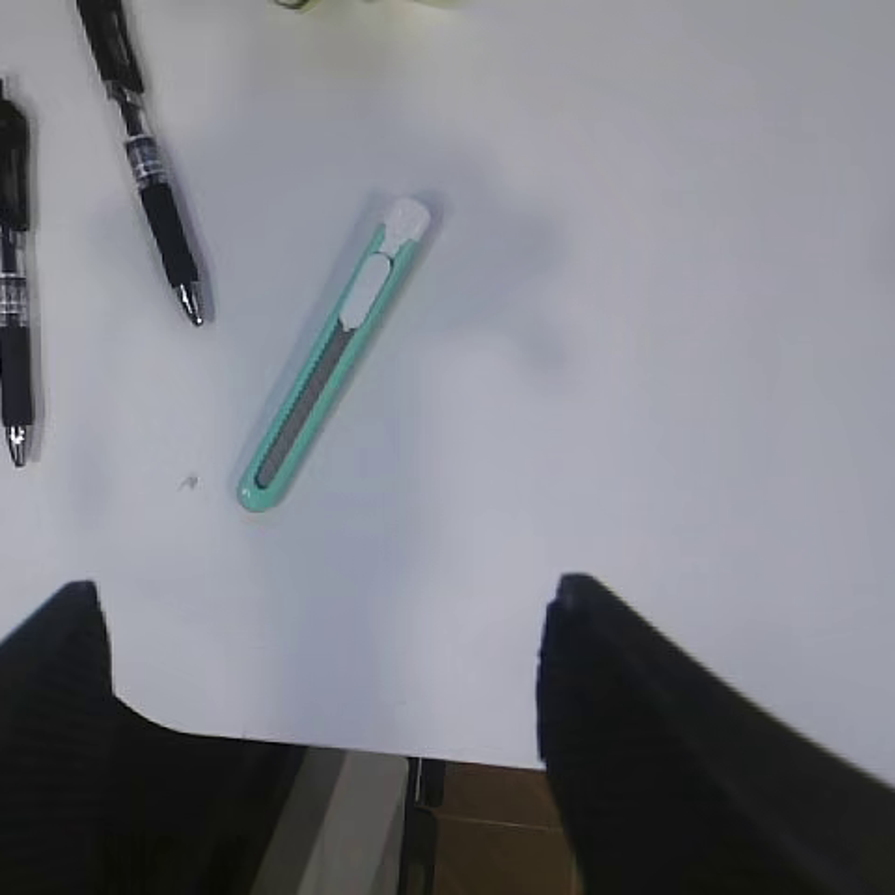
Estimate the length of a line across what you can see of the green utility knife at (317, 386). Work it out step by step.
Actual size ≈ 12.7 cm
Edges: (252, 509), (417, 202)
Apparent size = sqrt((417 - 252)^2 + (509 - 202)^2) = 349 px
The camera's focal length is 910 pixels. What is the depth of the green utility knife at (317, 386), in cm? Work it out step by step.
Depth = focal length * actual size / apparent size = 910 * 12.7 / 349 = 33.1 cm
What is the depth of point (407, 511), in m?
0.34
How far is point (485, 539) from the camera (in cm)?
33.6
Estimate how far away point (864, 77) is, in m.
0.31
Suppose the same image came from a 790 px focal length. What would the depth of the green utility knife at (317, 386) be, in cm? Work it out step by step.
Depth = focal length * actual size / apparent size = 790 * 12.7 / 349 = 28.7 cm
